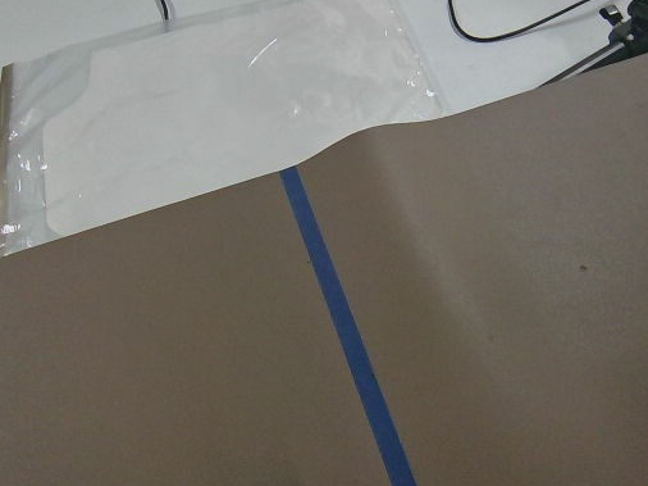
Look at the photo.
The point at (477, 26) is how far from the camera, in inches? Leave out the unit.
21.5
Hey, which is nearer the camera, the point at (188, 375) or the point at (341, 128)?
point at (188, 375)
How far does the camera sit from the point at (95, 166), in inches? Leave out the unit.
19.7
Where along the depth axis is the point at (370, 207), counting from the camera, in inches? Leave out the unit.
12.8
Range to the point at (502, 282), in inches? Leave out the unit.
11.6
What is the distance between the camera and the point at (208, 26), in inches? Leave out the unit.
22.7
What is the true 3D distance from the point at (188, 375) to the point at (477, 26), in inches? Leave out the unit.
16.5
